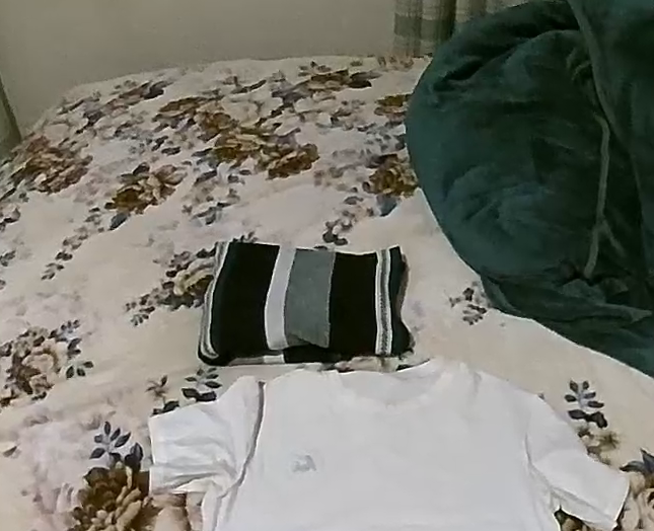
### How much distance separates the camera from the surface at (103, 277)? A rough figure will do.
123 centimeters

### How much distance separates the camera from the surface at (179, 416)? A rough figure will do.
93 centimeters

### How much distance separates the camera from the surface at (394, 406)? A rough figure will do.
92 centimeters

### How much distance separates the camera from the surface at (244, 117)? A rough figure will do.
176 centimeters

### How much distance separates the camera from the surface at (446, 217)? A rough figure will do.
123 centimeters

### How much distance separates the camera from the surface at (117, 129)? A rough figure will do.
179 centimeters

